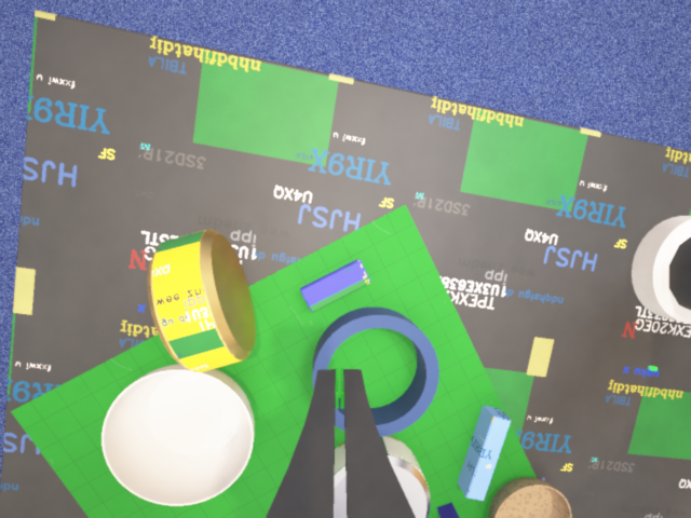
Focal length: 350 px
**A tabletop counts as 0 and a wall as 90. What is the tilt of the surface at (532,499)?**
Around 0 degrees

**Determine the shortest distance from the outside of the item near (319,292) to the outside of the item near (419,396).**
Around 0.015m

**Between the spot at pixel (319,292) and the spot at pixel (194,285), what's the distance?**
Around 0.099m

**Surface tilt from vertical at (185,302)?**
Around 79 degrees

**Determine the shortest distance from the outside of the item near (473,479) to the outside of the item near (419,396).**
Around 0.057m

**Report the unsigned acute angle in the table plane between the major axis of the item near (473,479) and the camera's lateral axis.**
Around 74 degrees

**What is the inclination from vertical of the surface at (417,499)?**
Around 90 degrees

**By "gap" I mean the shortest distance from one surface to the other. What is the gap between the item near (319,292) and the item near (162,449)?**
Around 0.073m

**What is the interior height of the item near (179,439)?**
Around 0.031m

